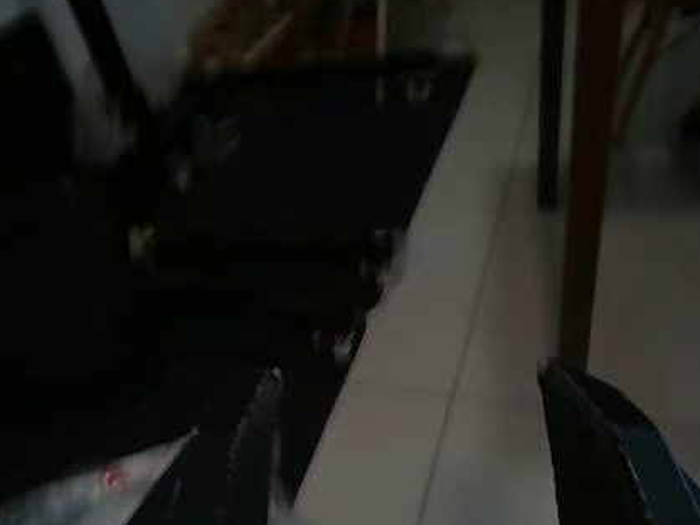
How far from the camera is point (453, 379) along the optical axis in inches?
43.22

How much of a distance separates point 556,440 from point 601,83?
672mm

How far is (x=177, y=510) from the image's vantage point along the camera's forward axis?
7.6 centimetres

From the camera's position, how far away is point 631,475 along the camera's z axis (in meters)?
0.077

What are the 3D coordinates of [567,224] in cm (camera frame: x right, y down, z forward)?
(26.0, -4.4, 82.2)

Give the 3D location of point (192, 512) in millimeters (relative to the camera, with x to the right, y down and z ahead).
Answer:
(-17, 28, 75)

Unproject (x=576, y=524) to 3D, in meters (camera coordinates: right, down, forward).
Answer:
(0.031, 0.035, 0.091)

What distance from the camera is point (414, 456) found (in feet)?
3.267

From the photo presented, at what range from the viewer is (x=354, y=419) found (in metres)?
1.063

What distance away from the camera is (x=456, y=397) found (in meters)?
1.067

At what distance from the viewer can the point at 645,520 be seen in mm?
72

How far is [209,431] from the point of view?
3.46 inches

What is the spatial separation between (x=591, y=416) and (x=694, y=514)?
0.064 ft

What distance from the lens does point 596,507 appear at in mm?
85
